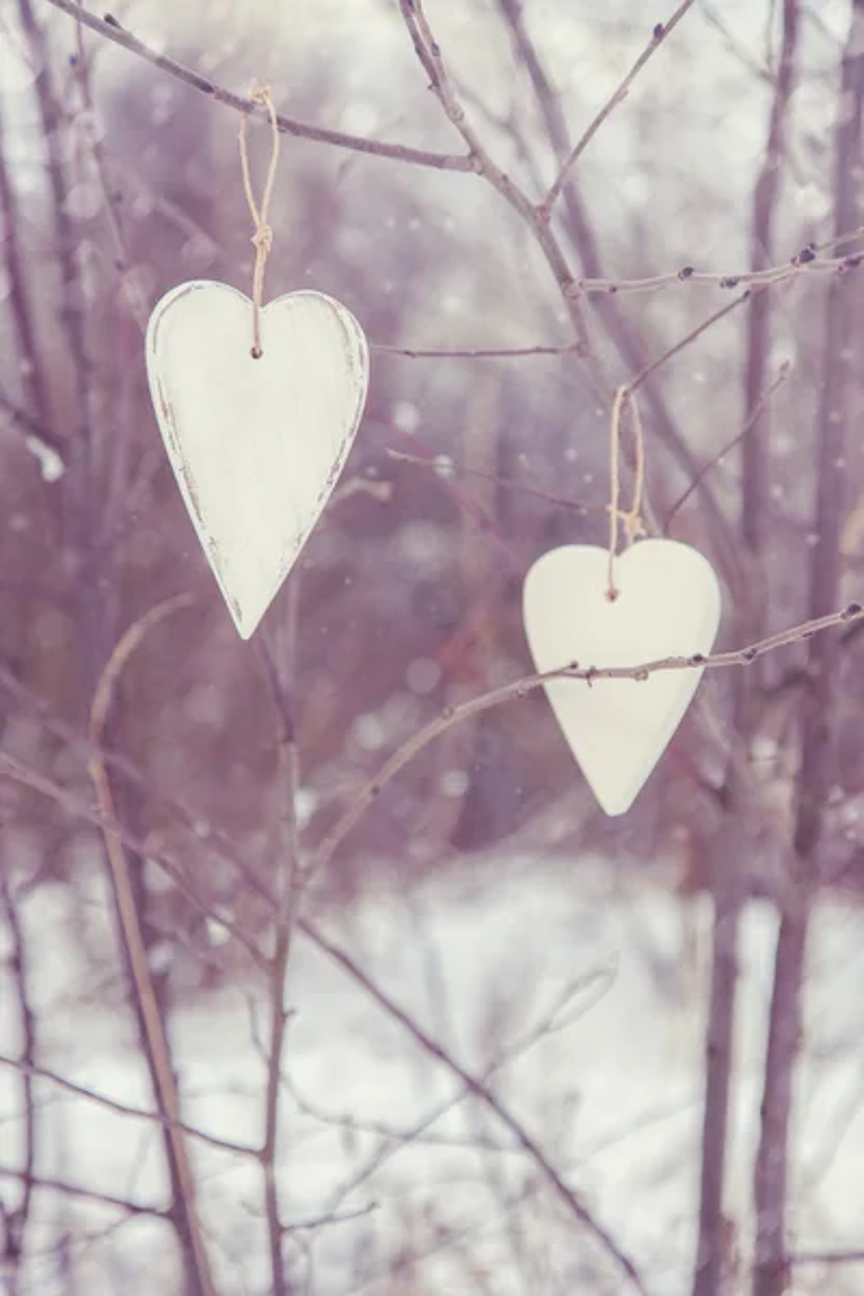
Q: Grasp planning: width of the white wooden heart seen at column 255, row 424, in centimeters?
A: About 5.8 cm across.
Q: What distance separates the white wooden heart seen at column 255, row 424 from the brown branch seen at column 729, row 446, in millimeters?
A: About 157 mm, straight-line.
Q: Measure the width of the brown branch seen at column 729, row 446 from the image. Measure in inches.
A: Roughly 0.1 in.
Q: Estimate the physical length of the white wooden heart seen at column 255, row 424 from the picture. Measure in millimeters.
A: It measures roughly 98 mm.
